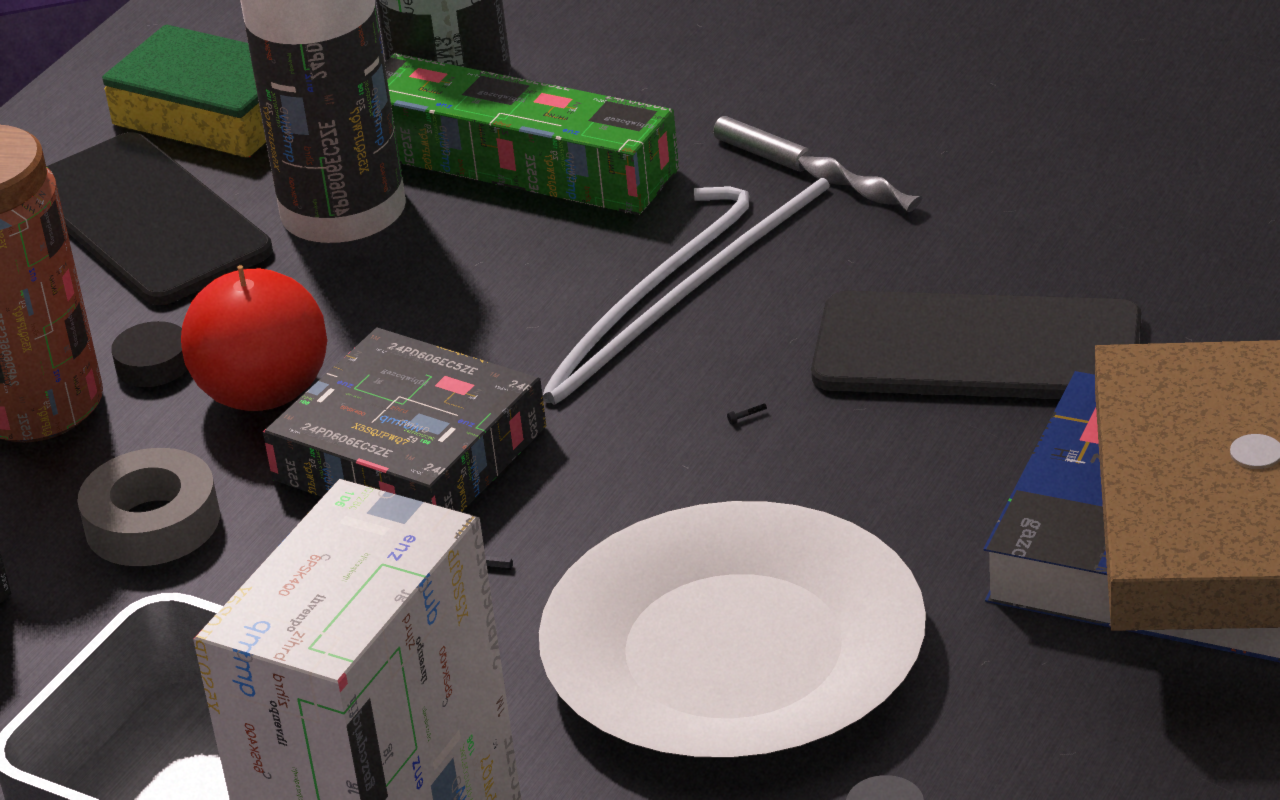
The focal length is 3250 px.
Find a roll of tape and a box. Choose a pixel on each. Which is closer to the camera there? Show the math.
Roll of tape: at (155, 526), depth: about 142.8 cm
Box: at (531, 134), depth: about 162.6 cm
Compare the depths: 142.8 < 162.6
Closer to the camera: roll of tape
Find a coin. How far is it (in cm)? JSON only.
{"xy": [1255, 451], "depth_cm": 134.1}
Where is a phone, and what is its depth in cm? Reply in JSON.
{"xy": [153, 219], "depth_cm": 164.5}
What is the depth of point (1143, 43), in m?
1.71
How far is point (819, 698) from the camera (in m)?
1.32
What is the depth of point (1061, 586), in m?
1.35
